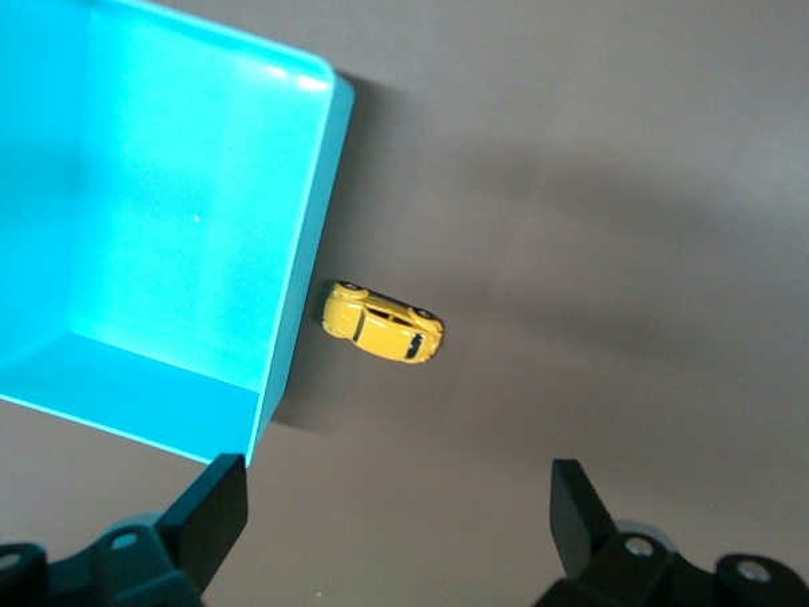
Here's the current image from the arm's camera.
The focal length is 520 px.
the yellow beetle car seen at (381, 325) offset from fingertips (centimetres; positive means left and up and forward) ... [3.3, 0.9, 27.8]
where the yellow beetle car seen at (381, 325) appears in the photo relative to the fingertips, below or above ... above
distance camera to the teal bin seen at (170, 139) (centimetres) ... 44.0
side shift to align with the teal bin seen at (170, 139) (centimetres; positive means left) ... 21.4
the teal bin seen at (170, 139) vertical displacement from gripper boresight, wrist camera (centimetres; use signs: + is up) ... 16.7
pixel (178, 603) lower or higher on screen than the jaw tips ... lower
